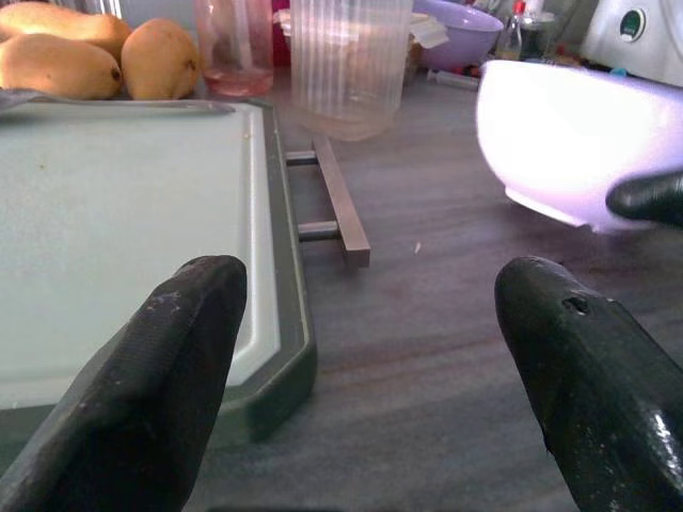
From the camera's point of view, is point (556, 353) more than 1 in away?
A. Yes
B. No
A

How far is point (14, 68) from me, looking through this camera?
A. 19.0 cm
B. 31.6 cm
B

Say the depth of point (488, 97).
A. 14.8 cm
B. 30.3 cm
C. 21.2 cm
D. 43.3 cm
C

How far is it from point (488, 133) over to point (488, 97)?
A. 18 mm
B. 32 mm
A

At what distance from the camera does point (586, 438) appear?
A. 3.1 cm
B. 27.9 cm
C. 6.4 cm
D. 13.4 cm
C

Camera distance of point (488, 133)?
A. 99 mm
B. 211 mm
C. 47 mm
B

